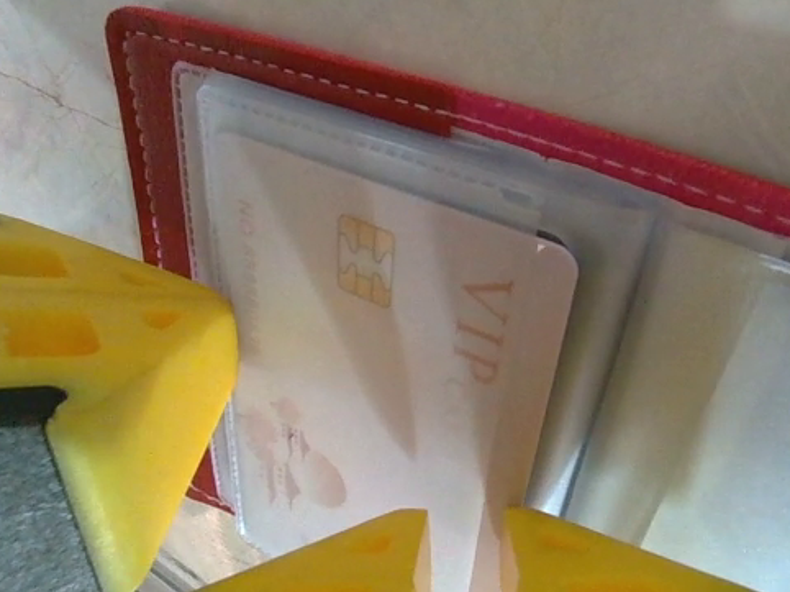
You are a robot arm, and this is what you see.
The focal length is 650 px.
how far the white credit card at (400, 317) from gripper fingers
3.5 centimeters.
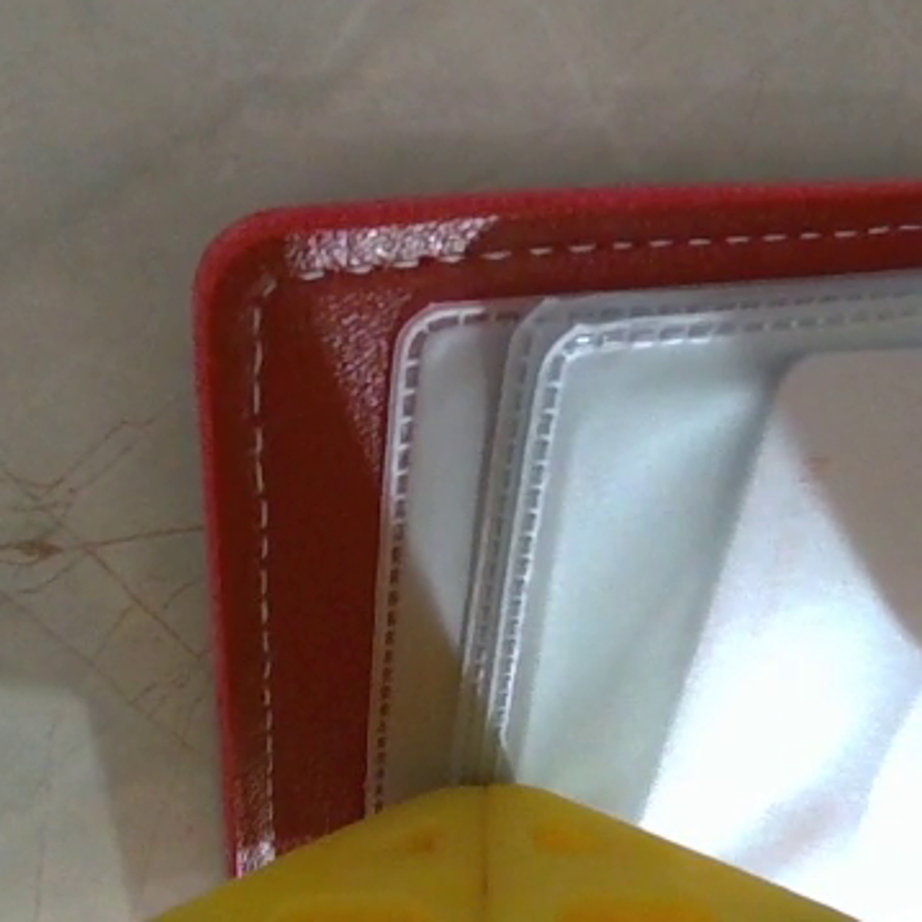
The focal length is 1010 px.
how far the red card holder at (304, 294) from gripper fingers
5.4 centimeters.
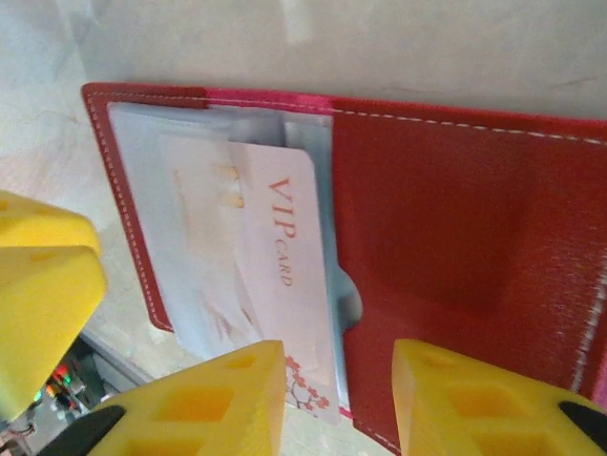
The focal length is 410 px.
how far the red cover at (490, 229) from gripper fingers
4.4 centimeters.
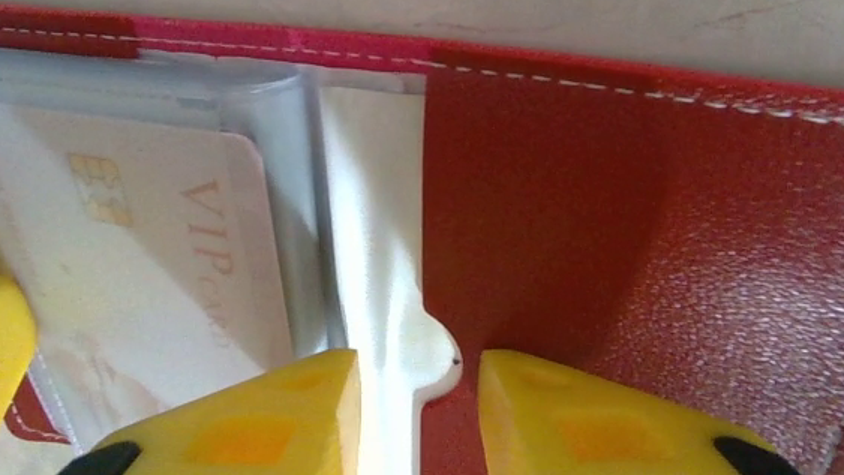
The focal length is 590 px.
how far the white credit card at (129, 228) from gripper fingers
5.0 centimeters.
